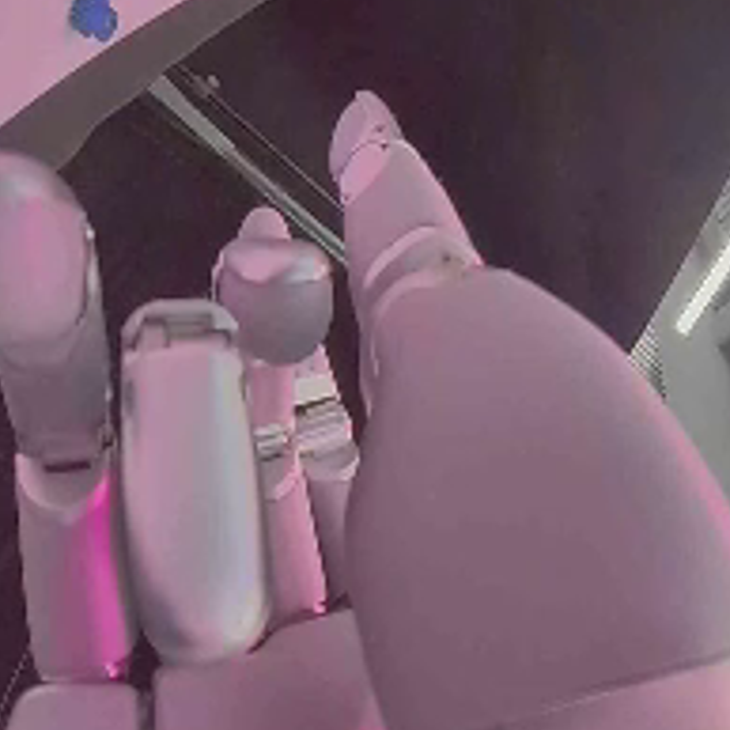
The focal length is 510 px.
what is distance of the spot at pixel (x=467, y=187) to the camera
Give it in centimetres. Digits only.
113.1
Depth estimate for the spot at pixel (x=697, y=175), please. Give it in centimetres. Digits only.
110.8
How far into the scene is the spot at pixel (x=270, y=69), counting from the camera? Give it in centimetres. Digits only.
99.9
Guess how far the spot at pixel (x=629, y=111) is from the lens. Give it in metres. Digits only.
1.050
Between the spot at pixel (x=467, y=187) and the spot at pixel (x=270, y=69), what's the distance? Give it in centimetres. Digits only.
49.3
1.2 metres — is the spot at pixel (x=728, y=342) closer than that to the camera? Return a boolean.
false
